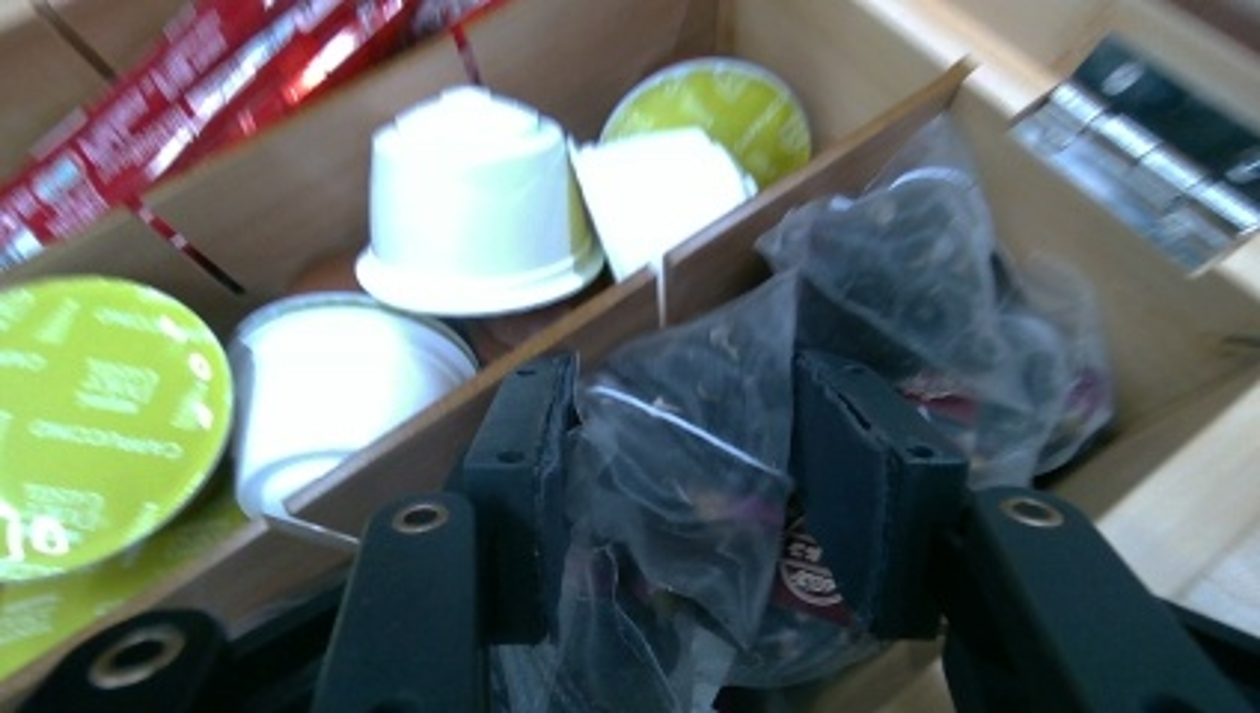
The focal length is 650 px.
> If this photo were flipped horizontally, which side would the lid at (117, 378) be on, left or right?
Right.
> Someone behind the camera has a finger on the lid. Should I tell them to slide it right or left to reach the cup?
Right.
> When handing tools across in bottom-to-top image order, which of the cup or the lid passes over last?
The cup.
